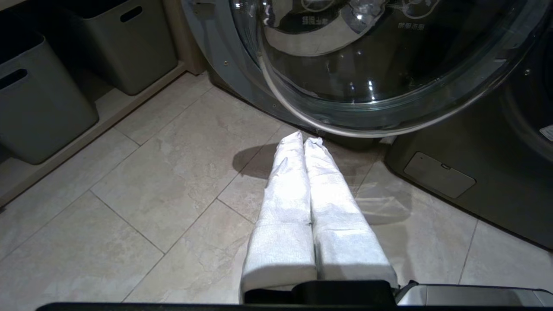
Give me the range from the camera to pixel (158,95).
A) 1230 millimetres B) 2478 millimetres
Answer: A) 1230 millimetres
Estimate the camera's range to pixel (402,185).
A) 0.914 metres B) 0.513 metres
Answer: A) 0.914 metres
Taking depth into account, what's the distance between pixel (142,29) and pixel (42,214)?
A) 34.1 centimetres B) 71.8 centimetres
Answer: B) 71.8 centimetres
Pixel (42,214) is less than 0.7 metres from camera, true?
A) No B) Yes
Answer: A) No
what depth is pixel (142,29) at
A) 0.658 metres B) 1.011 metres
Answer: B) 1.011 metres
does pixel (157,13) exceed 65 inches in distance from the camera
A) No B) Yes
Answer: A) No
